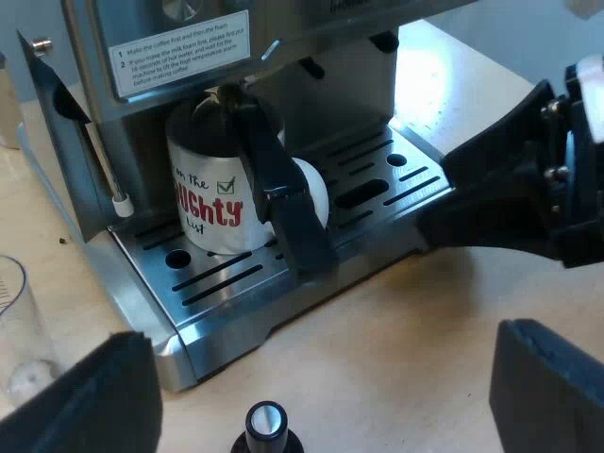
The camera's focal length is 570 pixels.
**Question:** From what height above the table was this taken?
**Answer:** About 15.2 inches.

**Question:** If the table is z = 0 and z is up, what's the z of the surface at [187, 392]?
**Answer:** About 0.0 inches.

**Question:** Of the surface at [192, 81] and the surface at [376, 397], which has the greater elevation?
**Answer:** The surface at [192, 81].

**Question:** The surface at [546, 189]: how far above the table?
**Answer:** About 8.3 inches.

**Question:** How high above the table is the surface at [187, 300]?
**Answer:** About 2.1 inches.

